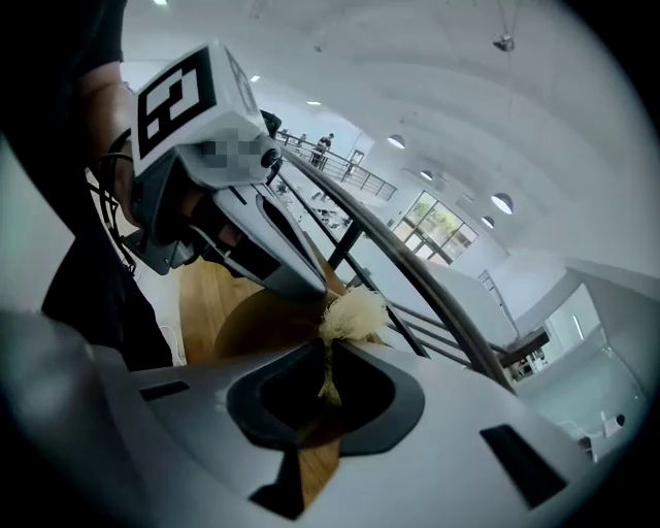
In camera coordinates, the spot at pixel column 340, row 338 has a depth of 10.2 centimeters.
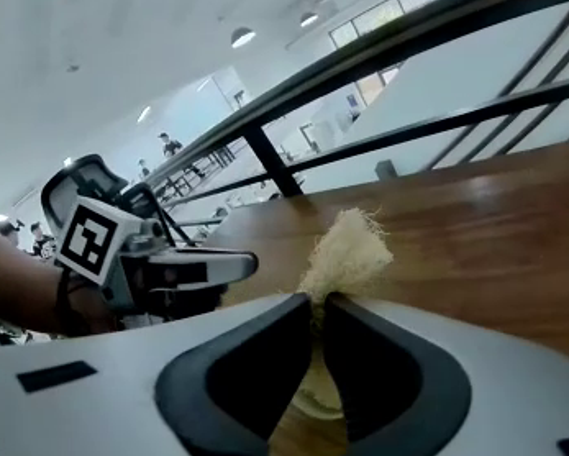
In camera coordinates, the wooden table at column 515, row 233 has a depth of 24.3 centimeters.
